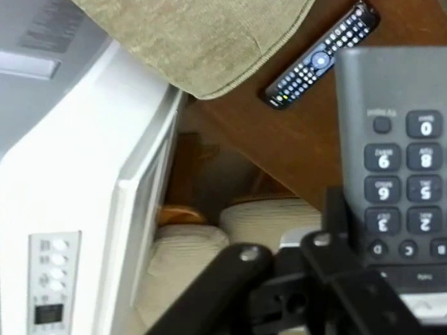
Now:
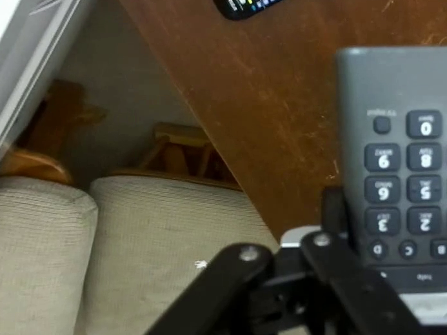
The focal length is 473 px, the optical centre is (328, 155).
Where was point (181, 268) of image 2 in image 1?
hidden
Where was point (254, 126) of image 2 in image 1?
[318, 172]
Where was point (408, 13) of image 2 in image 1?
hidden
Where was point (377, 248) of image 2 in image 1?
moved
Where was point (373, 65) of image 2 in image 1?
moved
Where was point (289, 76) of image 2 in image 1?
[335, 131]
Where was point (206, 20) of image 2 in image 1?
[260, 113]
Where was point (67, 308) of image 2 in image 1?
hidden
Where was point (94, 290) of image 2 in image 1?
hidden
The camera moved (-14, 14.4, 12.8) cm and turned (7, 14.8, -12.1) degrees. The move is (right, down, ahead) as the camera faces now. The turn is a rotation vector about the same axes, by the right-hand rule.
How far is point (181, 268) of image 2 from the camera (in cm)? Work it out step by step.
Same point in image 1: hidden, so can't triangulate
Depth by eye: about 104.5 cm
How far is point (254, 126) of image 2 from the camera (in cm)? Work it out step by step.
Same point in image 1: (318, 172)
Lens distortion: small
With the camera's turn undone = (318, 172) rotated by (-7, -14.8, 12.1) degrees = (182, 216)
Parallax in y = 216 - 126 = 90 px
Pixels from centre = 216 - 155 = 61 px
Depth = (focal length * move down - pixels from centre * move ahead) / parallax = (473 * 14.4 - 61 * 12.8) / 90 = (6811.2 - 780.8) / 90 = 6030.4 / 90 = 67.0 cm
